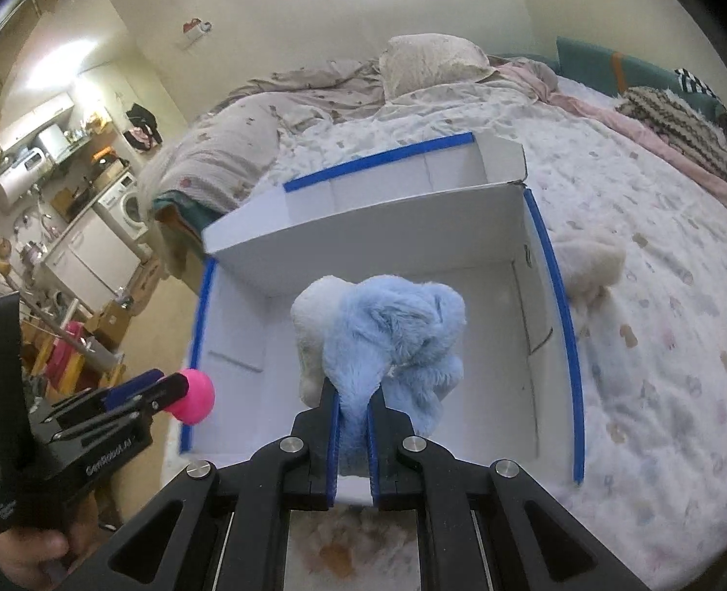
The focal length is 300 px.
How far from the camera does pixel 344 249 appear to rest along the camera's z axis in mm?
310

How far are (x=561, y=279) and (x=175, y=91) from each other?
2.050m

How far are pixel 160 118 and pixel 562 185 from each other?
149.59 inches

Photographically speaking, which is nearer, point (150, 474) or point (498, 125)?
point (498, 125)

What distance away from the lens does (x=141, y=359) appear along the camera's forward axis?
1.381 meters

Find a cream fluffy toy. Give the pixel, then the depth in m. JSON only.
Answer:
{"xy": [588, 262], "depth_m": 0.242}

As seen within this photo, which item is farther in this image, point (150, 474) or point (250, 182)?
point (150, 474)

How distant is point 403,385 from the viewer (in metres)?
0.138

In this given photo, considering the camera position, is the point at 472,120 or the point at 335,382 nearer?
the point at 335,382

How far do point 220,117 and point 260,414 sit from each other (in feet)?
3.359

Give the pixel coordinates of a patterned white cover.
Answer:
(646, 315)

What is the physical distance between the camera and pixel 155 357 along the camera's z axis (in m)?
1.335

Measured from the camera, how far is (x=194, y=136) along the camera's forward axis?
2.367ft

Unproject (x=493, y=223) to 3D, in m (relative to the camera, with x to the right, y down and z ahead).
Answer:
(0.124, -0.069, 0.261)

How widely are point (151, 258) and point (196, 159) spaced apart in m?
2.394

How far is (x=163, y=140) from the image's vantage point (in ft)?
8.144

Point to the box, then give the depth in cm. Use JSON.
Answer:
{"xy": [238, 325], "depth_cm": 34.3}

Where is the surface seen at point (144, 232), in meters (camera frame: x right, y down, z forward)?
(-0.765, -0.234, 0.831)

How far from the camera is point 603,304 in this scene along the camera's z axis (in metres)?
0.271

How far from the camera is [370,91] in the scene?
1131mm
